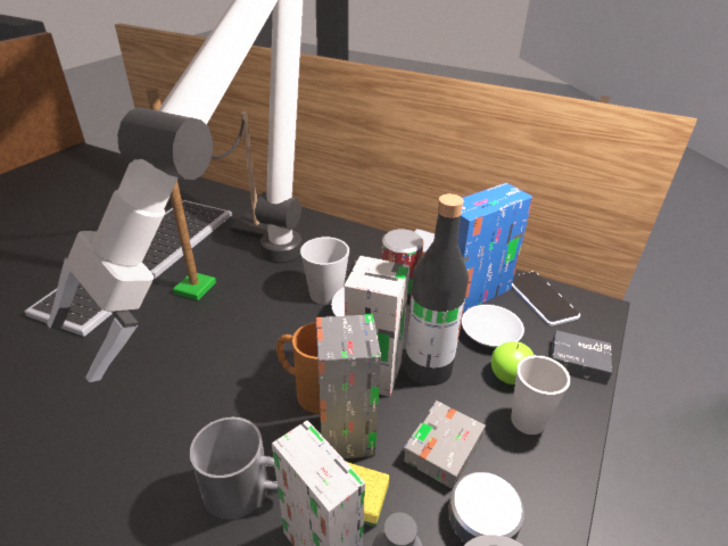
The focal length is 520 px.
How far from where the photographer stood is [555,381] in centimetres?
71.3

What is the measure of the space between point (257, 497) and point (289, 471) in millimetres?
163

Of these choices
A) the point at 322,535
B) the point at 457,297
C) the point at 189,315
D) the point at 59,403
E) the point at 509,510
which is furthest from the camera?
the point at 189,315

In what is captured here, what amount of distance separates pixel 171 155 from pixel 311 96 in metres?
0.892

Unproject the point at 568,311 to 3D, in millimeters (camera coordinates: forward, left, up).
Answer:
(932, -367, -68)

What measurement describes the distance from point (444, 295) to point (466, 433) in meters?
0.187

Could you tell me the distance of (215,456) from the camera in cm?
65.8

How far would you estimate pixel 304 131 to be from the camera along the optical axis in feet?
4.574

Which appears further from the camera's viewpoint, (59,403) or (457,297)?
(59,403)

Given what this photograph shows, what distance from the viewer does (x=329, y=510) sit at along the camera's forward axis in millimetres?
452

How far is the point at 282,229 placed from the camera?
1.017 meters

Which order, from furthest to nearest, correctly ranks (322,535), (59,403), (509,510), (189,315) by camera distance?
(189,315), (59,403), (509,510), (322,535)

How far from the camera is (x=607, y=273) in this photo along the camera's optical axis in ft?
3.939

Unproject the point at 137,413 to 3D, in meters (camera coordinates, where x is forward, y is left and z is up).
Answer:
(0.742, 0.325, -0.201)

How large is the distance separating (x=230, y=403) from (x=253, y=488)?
0.583 ft

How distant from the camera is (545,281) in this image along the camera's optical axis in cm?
100.1

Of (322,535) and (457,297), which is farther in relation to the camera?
(457,297)

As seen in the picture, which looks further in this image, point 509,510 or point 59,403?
point 59,403

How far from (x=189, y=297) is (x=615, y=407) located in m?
1.471

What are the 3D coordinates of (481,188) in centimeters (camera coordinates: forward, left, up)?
(123.7, -28.1, 20.2)

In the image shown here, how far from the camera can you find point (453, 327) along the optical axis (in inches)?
28.78

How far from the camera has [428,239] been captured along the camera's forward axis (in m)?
1.053

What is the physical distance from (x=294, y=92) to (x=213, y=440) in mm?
597
